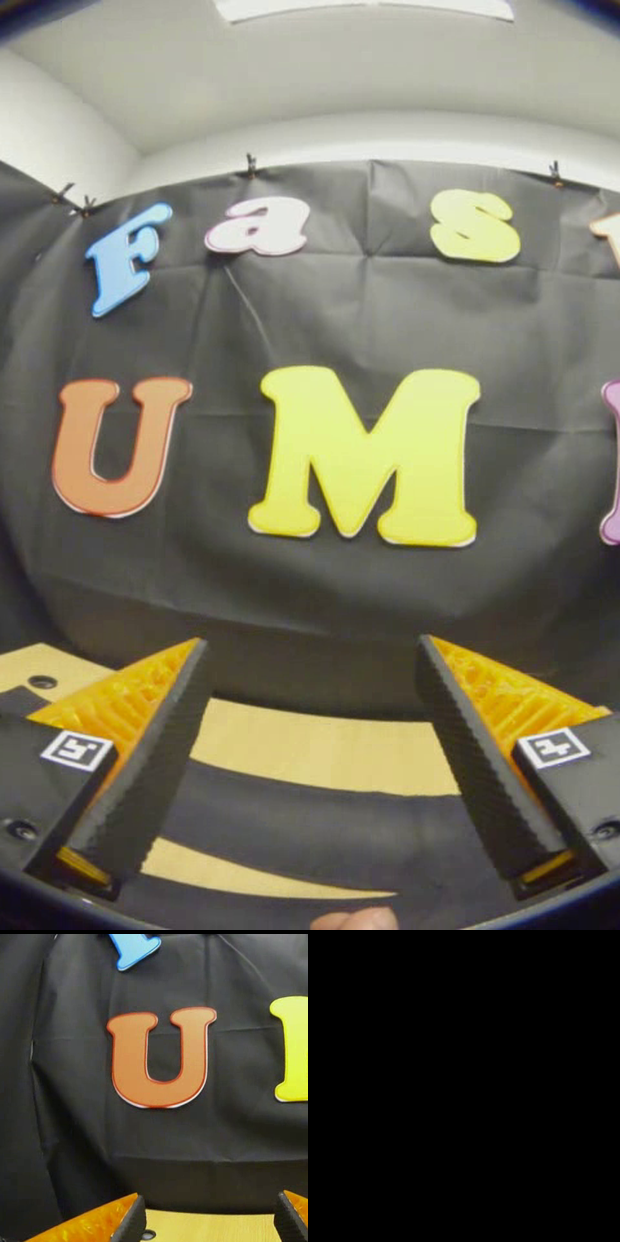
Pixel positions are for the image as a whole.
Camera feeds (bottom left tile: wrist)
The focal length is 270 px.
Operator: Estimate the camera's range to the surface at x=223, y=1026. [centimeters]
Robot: Roughly 64.9 cm.
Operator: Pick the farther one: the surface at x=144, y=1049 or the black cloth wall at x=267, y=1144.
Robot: Farther: the surface at x=144, y=1049
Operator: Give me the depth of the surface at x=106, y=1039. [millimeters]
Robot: 768 mm.
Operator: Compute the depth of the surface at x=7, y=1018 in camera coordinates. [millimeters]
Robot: That's 708 mm.
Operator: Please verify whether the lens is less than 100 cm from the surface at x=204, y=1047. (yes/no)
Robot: yes
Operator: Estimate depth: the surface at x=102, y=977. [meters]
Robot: About 0.790 m.
